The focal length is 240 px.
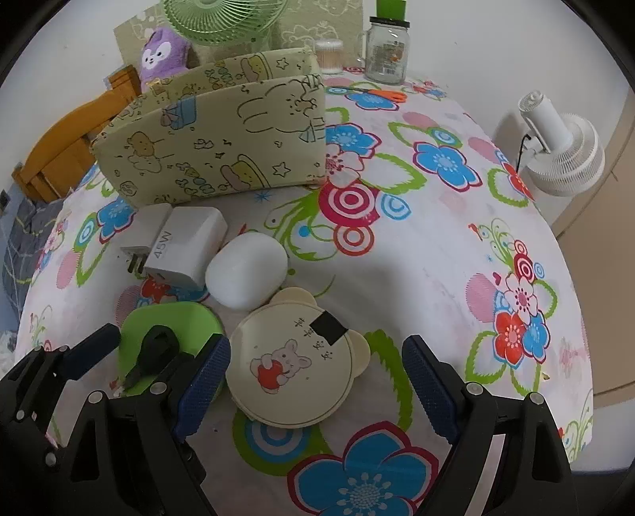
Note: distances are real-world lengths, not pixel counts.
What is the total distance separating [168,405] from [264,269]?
0.10 metres

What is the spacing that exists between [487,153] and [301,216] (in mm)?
265

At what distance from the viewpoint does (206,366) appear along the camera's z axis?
0.09 metres

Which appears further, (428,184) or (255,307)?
(428,184)

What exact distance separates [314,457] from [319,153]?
0.657 ft

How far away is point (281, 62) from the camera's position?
19.8cm

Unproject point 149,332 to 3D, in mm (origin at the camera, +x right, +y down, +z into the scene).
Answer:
(-108, 39, 129)

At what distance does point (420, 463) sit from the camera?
0.326 feet

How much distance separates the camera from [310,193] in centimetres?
19.7

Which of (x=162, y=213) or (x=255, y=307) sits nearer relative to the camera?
(x=255, y=307)

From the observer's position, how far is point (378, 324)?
0.468ft

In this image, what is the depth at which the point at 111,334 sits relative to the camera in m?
0.12

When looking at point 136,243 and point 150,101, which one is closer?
point 136,243

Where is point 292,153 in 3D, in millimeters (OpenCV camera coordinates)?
(-17, -88, 165)

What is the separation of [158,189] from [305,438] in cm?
22.1

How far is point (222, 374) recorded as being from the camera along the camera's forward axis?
100mm

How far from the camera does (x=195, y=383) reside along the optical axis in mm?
75

